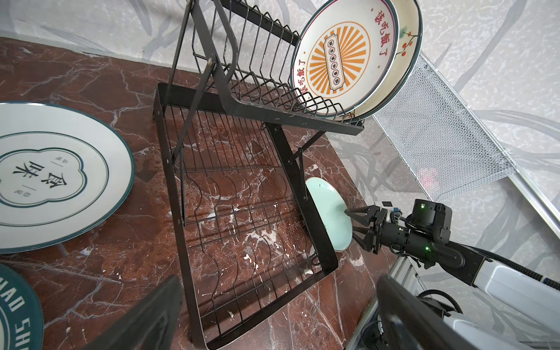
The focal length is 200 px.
> Quick one: the black dish rack at column 315, row 212 or the point at column 147, row 283, which is farther out from the camera? Answer in a sentence.
Depth comparison of the point at column 147, row 283 and the black dish rack at column 315, row 212: the farther is the black dish rack at column 315, row 212.
> What's nearer the camera in this picture, the point at column 75, row 197 or the point at column 436, row 195? Answer in a sentence.
Between the point at column 75, row 197 and the point at column 436, row 195, the one that comes first in depth is the point at column 75, row 197.
> Estimate depth: the point at column 428, row 80. Answer in a sentence.
The range from the camera to the point at column 428, row 80 is 0.58 m.
> Which has the larger depth value, the point at column 95, row 42 or the point at column 55, row 173? Answer in a sentence.
Of the two, the point at column 95, row 42 and the point at column 55, row 173, the farther is the point at column 95, row 42.
> Length of the straight line joining the point at column 436, row 195 and the black dish rack at column 315, row 212? Answer in a sentence.
The vector from the point at column 436, row 195 to the black dish rack at column 315, row 212 has a length of 0.39 m.
> The point at column 392, row 60 is how far from the camera? Answer in a sentence.
Along the camera's viewing axis, the point at column 392, row 60 is 0.27 m out.
> Between the point at column 55, row 173 and the point at column 428, row 80, what's the distance? Answer in a sentence.
The distance separating the point at column 55, row 173 and the point at column 428, row 80 is roughly 0.85 m.
